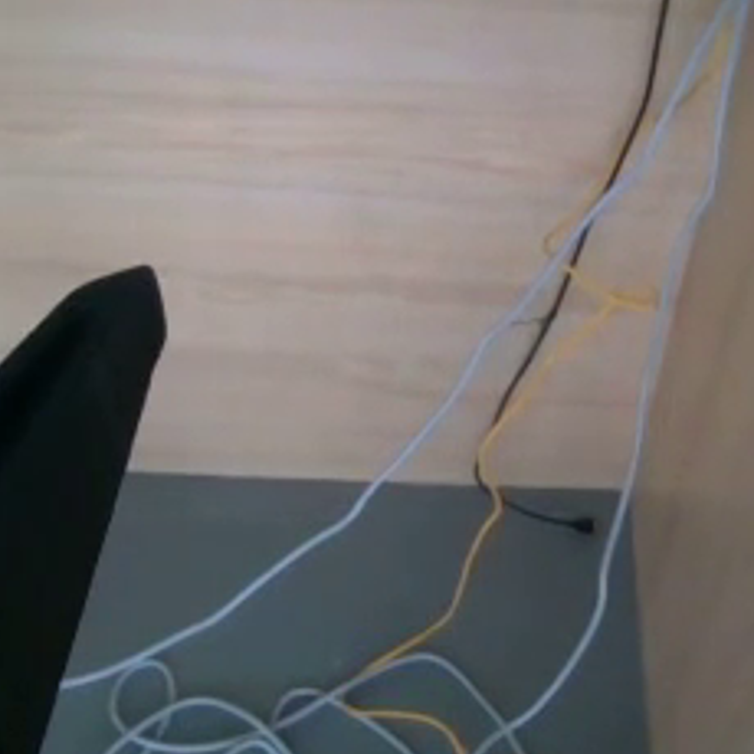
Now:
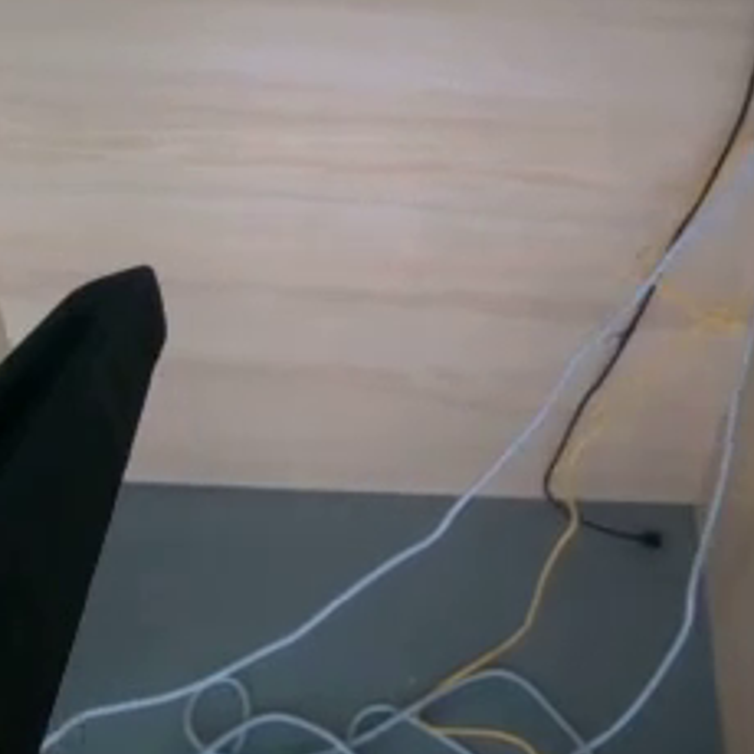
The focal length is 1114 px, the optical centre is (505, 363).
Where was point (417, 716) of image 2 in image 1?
[341, 699]
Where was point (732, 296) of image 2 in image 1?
[650, 280]
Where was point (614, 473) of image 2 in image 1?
[536, 459]
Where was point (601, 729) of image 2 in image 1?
[521, 711]
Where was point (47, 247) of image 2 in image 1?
out of view
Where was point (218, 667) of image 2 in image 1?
[137, 649]
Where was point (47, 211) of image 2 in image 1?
out of view
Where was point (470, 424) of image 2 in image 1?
[399, 409]
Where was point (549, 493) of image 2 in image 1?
[479, 479]
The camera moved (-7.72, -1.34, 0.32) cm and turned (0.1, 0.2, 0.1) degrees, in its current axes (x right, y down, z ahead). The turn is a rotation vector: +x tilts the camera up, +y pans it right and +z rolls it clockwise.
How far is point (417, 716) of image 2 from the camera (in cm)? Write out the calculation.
Same point in image 1: (341, 699)
Lens distortion: small
With the camera's turn undone = (341, 699) rotated by (-0.1, -0.2, -0.1) degrees = (338, 702)
Disparity in x = 338 − 417 = -79 px
Pixels from centre = 338 − 505 = -167 px
Depth = (focal length × move right − pixels from centre × move ahead) ÷ disparity = (1114 × (-7.72) − (-167) × 0.32) ÷ (-79) = (-8600.08 − (-53.44)) ÷ (-79) = -8546.64 ÷ (-79) = 108.2 cm
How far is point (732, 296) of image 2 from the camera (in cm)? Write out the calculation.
Same point in image 1: (650, 280)
Lens distortion: small
With the camera's turn undone = (650, 280) rotated by (-0.1, -0.2, -0.1) degrees = (646, 282)
Disparity in x = 646 − 732 = -86 px
Pixels from centre = 646 − 505 = 141 px
Depth = (focal length × move right − pixels from centre × move ahead) ÷ disparity = (1114 × (-7.72) − 141 × 0.32) ÷ (-86) = (-8600.08 − 45.12) ÷ (-86) = -8645.2 ÷ (-86) = 100.5 cm
